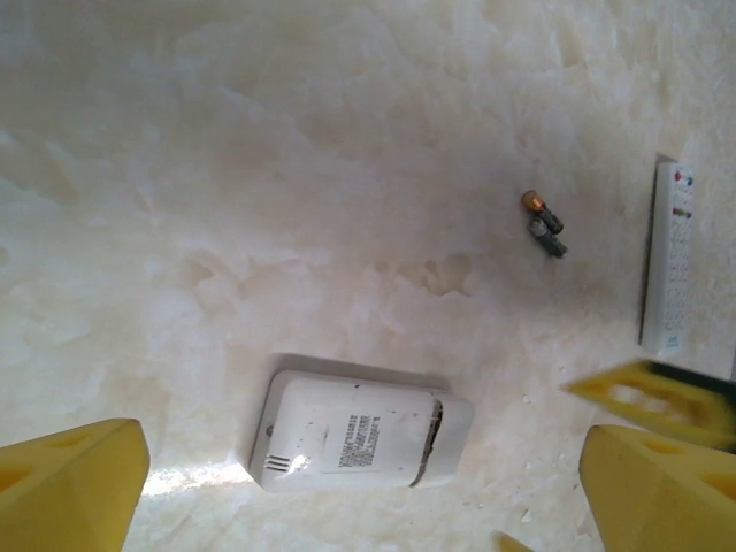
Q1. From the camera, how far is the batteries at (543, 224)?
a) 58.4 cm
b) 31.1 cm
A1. b) 31.1 cm

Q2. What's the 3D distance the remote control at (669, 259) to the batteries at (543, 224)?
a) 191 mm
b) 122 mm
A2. a) 191 mm

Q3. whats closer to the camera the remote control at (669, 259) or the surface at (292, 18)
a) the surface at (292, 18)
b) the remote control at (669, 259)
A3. a) the surface at (292, 18)

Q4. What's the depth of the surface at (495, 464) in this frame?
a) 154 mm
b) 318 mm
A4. b) 318 mm

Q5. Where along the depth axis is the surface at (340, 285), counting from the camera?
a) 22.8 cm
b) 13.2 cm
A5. a) 22.8 cm

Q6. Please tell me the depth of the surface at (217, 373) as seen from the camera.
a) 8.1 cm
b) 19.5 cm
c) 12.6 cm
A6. b) 19.5 cm

